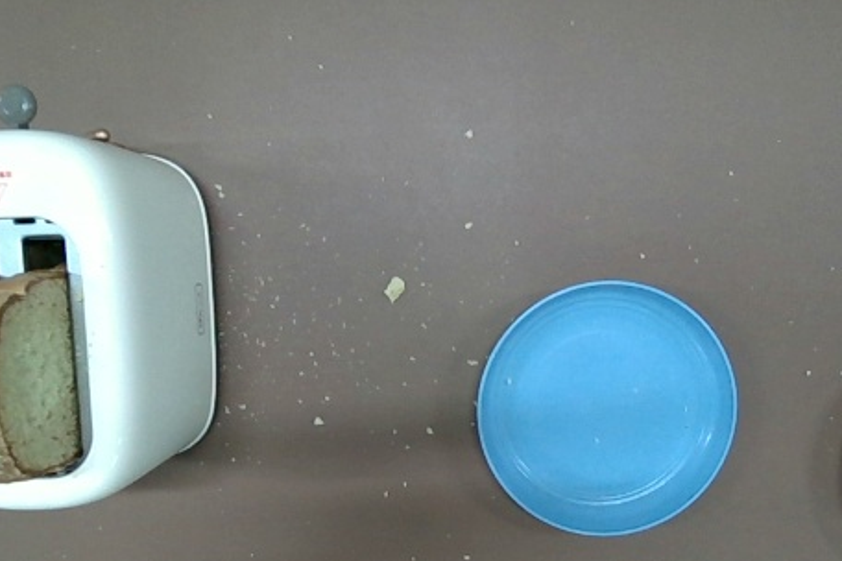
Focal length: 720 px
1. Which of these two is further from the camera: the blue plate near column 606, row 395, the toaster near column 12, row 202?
Looks like the blue plate.
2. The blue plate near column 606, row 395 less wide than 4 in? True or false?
false
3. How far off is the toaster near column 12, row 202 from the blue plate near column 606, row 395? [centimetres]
It comes to 42.6 cm.
